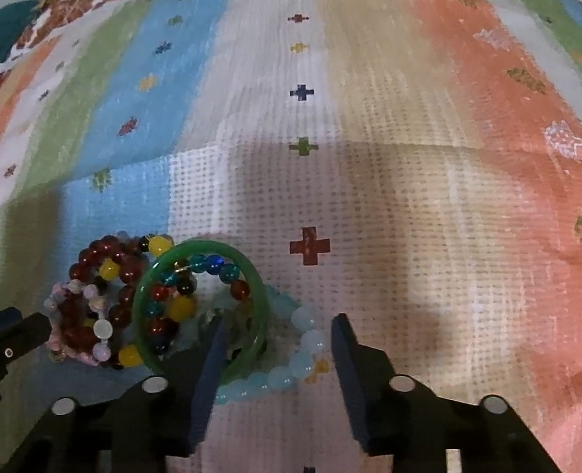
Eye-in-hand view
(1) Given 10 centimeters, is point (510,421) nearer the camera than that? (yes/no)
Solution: yes
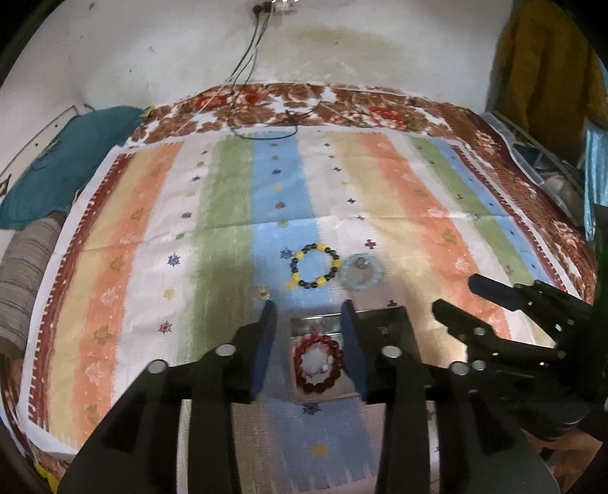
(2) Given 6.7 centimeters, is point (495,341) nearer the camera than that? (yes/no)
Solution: no
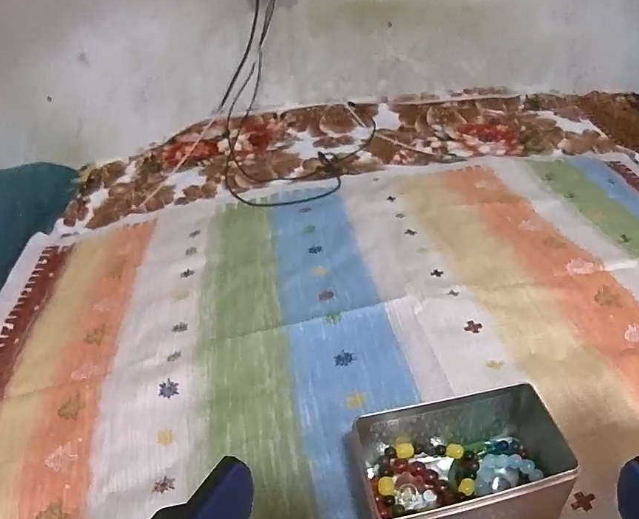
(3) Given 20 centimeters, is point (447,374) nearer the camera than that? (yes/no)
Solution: no
